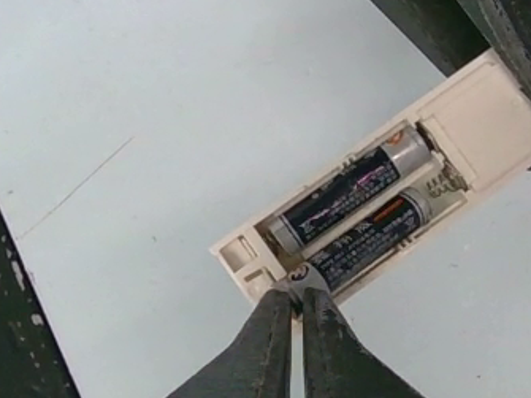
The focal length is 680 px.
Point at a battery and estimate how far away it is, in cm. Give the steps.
Position in the image: (398, 156)
Endpoints: (275, 242), (422, 139)
Apparent span = √((422 - 275)² + (242 - 139)²) = 179 px
Real span ≈ 4.2 cm
Depth = focal length · real span / apparent span = 680 · 4.2 / 179 = 16.0 cm
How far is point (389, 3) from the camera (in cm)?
19.9
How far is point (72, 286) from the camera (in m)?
0.317
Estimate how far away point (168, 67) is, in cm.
36.2
